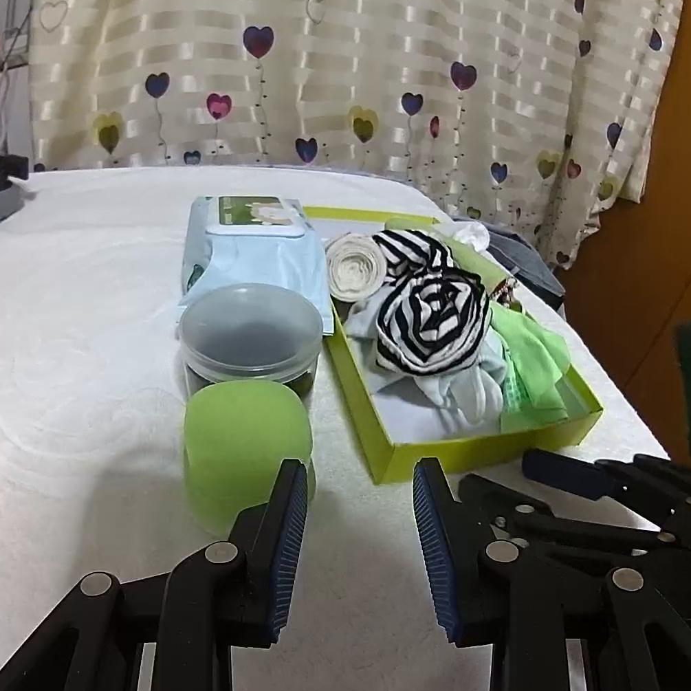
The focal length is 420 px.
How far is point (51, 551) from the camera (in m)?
0.142
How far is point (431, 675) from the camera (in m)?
0.140
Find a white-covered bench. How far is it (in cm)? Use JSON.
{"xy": [14, 377], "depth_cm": 20.6}
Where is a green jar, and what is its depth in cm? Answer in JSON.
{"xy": [248, 446], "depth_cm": 14.5}
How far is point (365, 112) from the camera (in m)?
0.719
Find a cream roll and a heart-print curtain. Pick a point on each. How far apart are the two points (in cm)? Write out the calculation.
Cream roll: pixel (355, 267), depth: about 27.1 cm
Heart-print curtain: pixel (358, 34), depth: about 60.3 cm
Difference across the image: about 53.6 cm
Depth difference = 60.3 - 27.1 = 33.2 cm
Straight-line distance = sqrt(difference across the image^2 + depth difference^2) = sqrt(53.6^2 + 33.2^2) = 63.0 cm
